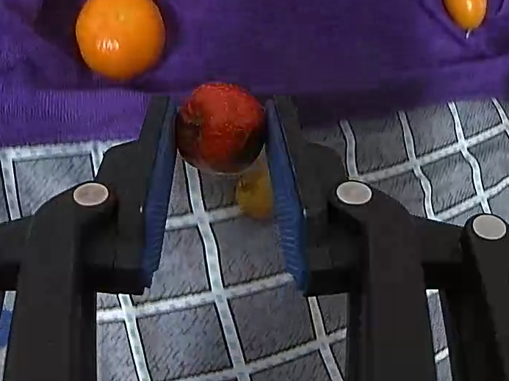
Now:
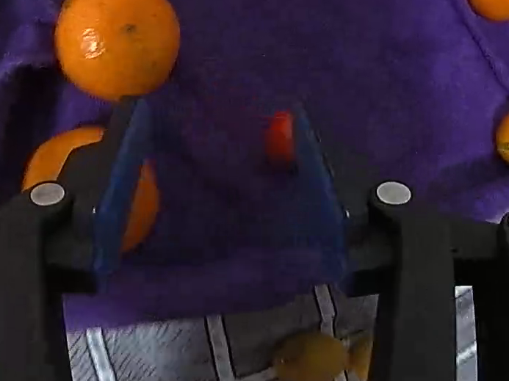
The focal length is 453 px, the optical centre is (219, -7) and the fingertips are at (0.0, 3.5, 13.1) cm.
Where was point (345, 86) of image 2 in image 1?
out of view
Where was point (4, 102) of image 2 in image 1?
out of view
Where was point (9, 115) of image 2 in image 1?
out of view
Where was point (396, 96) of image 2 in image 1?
[337, 12]
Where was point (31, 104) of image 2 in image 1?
out of view
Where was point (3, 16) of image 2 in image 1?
out of view
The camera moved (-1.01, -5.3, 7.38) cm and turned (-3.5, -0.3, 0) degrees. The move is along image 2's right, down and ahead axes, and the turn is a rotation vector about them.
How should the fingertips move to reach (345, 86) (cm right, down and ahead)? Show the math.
In image 1: out of view, so can't triangulate
Depth ≈ 18.1 cm
Right of the camera ≈ 5.3 cm
Down from the camera ≈ 3.9 cm
From the fingertips = (right, down, depth) - fingertips = (5.3, 3.9, 18.1) - (0.0, 3.5, 13.1) = (5.3, 0.4, 5.0) cm
Would the fingertips close on that exact spot? no
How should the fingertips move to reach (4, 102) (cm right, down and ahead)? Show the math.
In image 1: out of view, so can't triangulate
Depth ≈ 11.8 cm
Right of the camera ≈ -6.2 cm
Down from the camera ≈ 3.2 cm
From the fingertips = (right, down, depth) - fingertips = (-6.2, 3.2, 11.8) - (0.0, 3.5, 13.1) = (-6.2, -0.3, -1.3) cm
Would the fingertips close on that exact spot? no
